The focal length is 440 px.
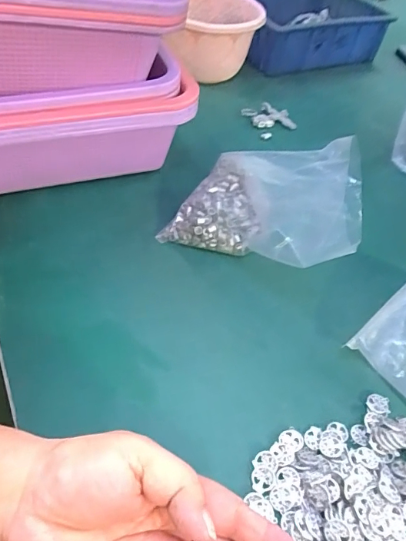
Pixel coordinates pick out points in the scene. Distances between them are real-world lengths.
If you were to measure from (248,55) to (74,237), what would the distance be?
0.43 meters

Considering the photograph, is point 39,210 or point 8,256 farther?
point 39,210

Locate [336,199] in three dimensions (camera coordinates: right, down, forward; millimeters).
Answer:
(107, -57, 357)

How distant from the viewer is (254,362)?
0.34m

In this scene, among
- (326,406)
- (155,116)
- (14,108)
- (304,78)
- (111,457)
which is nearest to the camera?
(111,457)

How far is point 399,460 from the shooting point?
0.29 m

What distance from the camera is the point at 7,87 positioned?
0.36 meters

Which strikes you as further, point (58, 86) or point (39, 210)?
point (39, 210)

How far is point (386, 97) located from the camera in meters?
0.68

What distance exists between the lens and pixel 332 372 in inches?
13.36

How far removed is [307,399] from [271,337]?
2.30 inches

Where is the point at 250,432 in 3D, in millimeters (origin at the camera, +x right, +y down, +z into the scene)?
(33, 112, 299)

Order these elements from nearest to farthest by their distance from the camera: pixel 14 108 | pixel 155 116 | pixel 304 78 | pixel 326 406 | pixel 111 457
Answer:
pixel 111 457 → pixel 326 406 → pixel 14 108 → pixel 155 116 → pixel 304 78

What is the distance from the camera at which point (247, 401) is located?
31.5cm

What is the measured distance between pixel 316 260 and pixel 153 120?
0.638 feet

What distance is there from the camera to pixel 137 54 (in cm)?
37.7

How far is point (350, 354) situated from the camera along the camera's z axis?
349 mm

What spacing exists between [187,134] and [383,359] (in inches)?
12.98

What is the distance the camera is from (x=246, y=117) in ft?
1.96

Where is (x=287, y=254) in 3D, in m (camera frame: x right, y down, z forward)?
(0.069, -0.013, 0.356)

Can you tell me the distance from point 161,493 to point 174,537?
0.121 ft

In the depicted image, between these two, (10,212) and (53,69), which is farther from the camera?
(10,212)

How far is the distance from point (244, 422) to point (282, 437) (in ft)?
0.09
